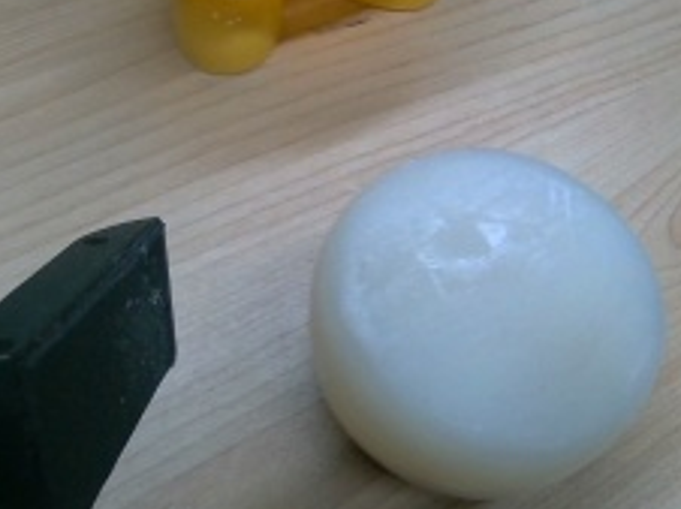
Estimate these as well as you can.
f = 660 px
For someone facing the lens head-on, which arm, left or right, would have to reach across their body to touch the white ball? right
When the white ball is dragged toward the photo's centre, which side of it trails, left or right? right
